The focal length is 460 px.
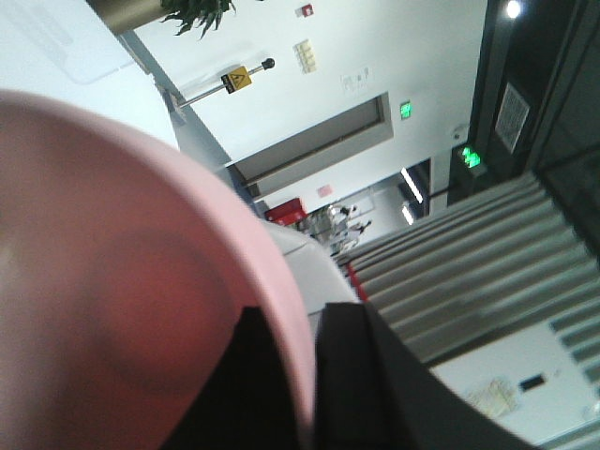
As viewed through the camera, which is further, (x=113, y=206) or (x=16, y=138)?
(x=113, y=206)

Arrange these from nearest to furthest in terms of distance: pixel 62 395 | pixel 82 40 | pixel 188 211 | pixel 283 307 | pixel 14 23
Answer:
pixel 283 307
pixel 188 211
pixel 62 395
pixel 14 23
pixel 82 40

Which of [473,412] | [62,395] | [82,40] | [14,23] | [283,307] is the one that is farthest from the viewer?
[82,40]

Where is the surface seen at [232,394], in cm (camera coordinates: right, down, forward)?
(-1.3, 3.2, 8.3)

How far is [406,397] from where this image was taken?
0.073 m

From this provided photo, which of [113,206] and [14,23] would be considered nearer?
[113,206]

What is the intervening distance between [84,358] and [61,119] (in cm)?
8.6

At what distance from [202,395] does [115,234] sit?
0.076 m

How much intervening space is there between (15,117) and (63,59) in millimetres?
484

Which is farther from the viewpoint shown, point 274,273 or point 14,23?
point 14,23

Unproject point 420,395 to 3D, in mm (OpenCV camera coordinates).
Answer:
(19, 29, 74)

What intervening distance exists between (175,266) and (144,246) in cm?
1.1

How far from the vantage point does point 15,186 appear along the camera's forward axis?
121mm

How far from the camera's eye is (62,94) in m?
0.472

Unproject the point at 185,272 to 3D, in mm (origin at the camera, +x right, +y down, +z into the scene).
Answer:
(-37, 18, 142)

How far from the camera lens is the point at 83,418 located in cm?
14.7

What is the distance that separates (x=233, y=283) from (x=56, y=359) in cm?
6.6

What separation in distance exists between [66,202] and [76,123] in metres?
0.039

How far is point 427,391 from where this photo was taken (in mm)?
75

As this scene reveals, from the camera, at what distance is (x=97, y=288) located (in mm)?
148

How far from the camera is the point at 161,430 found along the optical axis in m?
0.147

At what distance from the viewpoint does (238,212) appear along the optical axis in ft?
0.341

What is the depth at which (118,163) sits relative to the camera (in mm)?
120
